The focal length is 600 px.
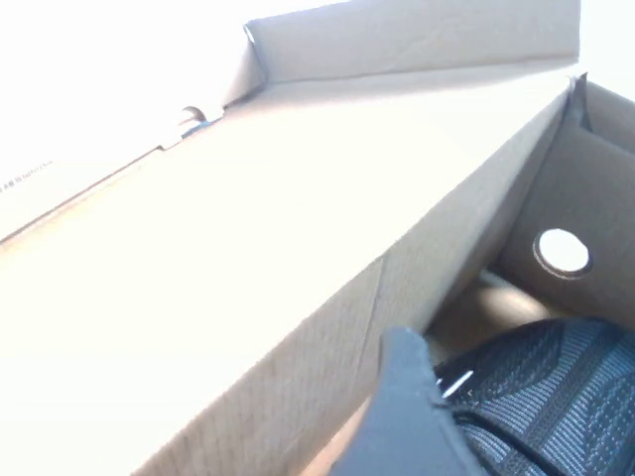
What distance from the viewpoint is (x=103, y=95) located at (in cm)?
32.4

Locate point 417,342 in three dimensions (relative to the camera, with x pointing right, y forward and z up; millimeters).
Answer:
(18, 103, -16)

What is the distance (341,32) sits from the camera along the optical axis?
324mm

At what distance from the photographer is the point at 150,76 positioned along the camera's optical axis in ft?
1.12

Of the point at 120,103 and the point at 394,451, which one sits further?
the point at 120,103

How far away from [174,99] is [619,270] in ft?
0.82

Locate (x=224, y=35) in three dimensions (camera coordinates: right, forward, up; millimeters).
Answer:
(-55, 370, 133)

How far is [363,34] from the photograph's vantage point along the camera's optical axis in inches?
12.35

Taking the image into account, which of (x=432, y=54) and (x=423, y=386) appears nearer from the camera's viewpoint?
(x=423, y=386)

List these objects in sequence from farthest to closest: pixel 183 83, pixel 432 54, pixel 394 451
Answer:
pixel 183 83 > pixel 432 54 > pixel 394 451

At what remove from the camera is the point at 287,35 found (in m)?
0.36

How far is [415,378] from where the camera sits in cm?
8.9

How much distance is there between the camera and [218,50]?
368mm

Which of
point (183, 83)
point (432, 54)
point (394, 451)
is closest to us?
point (394, 451)

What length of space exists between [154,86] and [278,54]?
0.260 ft

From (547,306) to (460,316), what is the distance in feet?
0.14

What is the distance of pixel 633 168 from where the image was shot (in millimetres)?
227

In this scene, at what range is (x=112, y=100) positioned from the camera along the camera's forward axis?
32.7 centimetres

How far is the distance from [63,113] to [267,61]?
0.13m

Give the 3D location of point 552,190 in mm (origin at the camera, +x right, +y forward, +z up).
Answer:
(102, 259, 26)

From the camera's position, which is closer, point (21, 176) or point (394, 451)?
point (394, 451)

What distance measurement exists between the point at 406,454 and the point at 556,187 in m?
0.22

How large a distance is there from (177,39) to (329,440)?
0.789 ft
